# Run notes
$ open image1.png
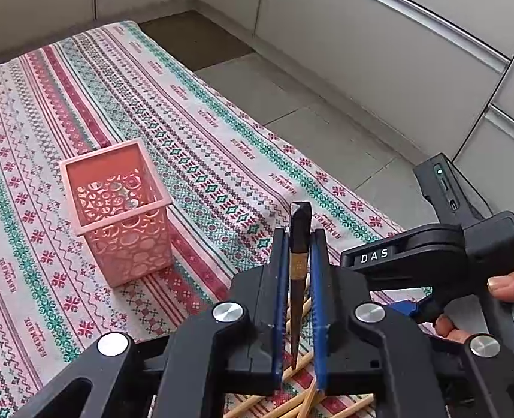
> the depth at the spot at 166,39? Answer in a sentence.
That's 1.172m.
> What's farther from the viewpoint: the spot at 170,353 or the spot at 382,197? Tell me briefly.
The spot at 382,197, by depth.
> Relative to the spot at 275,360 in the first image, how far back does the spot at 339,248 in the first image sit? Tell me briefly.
Something like 0.310m.
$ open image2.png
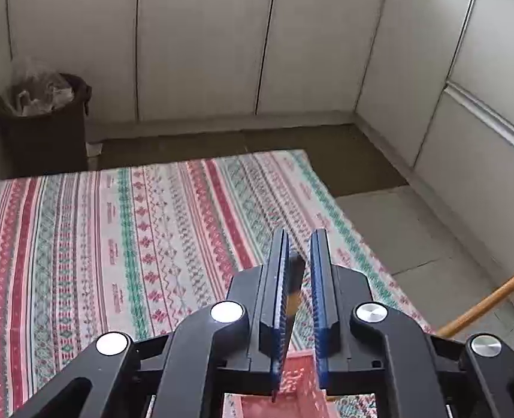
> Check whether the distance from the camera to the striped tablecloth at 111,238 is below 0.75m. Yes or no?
Yes
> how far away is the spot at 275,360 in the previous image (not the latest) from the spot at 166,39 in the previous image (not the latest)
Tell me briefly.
Approximately 1.298m.
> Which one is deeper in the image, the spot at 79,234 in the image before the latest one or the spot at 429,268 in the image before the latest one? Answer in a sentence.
It would be the spot at 79,234 in the image before the latest one.
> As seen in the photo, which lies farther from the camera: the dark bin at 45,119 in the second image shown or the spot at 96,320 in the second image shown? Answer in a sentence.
The farther one is the dark bin at 45,119 in the second image shown.
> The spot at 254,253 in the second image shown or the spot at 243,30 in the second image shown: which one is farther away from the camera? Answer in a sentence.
That's the spot at 243,30 in the second image shown.
